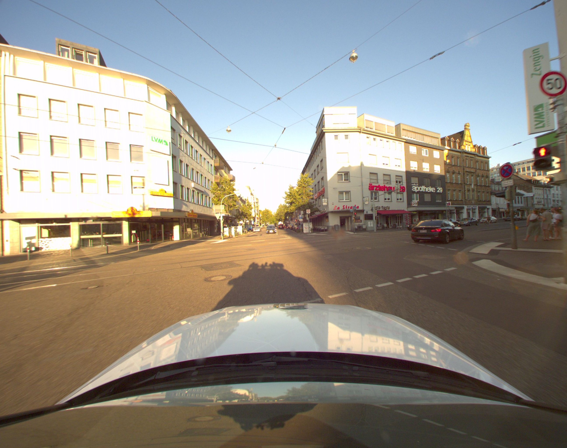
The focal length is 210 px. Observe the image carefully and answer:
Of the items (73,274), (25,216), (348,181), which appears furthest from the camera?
(348,181)

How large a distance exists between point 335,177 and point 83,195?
30.1m

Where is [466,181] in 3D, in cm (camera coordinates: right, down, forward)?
(4102, -941, 4854)

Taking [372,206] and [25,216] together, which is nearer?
[25,216]

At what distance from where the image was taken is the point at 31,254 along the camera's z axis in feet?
51.9

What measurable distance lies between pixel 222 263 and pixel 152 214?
1522 cm

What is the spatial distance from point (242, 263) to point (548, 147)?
349 inches

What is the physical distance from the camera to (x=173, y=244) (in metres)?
20.6

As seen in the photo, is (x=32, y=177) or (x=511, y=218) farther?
(x=32, y=177)

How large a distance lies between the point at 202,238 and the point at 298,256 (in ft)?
70.4

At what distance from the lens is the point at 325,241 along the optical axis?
16.5 meters

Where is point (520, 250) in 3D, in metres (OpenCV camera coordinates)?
(9.44, 1.12, 8.60)

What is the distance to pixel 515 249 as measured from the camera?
8.92m

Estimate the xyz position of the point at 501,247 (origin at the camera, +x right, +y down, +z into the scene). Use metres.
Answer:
(9.96, 1.13, 9.86)

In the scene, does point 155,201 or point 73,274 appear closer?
point 73,274

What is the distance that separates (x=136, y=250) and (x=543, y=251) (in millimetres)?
22908

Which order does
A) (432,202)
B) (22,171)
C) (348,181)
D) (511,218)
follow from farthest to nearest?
1. (432,202)
2. (348,181)
3. (22,171)
4. (511,218)

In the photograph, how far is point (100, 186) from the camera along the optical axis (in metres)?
19.4

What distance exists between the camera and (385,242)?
13.7 m

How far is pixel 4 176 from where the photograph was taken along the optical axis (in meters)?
16.8

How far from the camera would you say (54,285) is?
19.2 feet

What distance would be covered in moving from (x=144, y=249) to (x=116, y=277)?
39.2 feet

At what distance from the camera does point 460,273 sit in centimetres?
582
